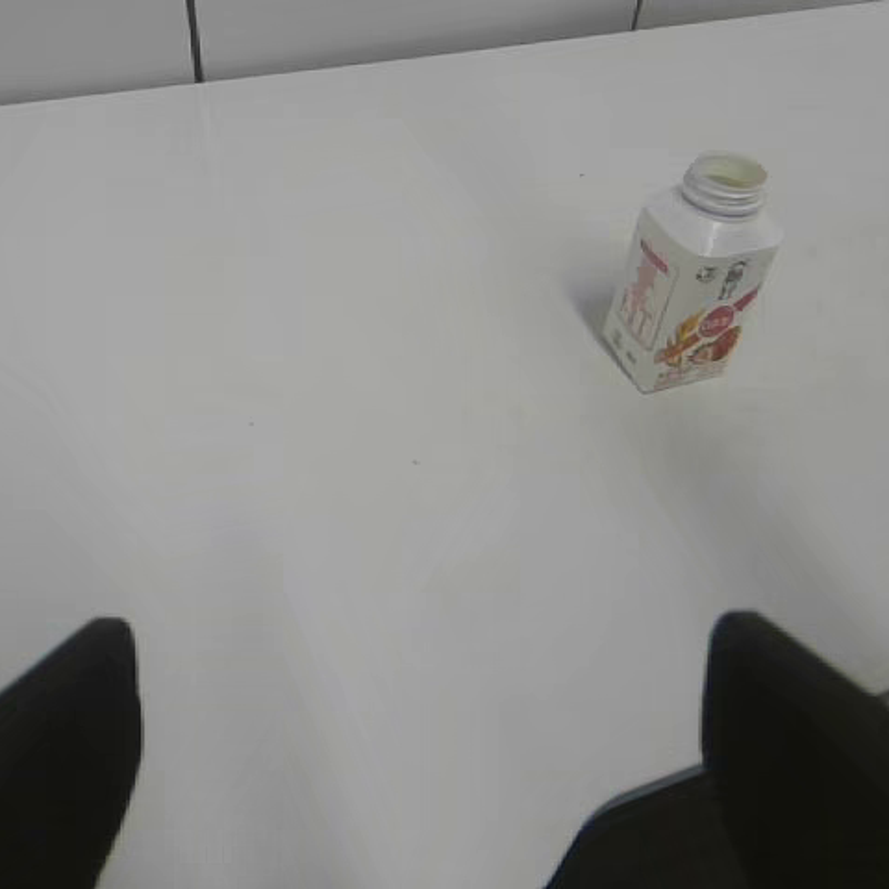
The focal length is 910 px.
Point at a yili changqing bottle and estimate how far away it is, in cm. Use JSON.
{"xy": [693, 278], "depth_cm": 35.9}
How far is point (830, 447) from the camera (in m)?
0.388
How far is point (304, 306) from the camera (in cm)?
44.4
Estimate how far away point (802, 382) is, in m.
0.416
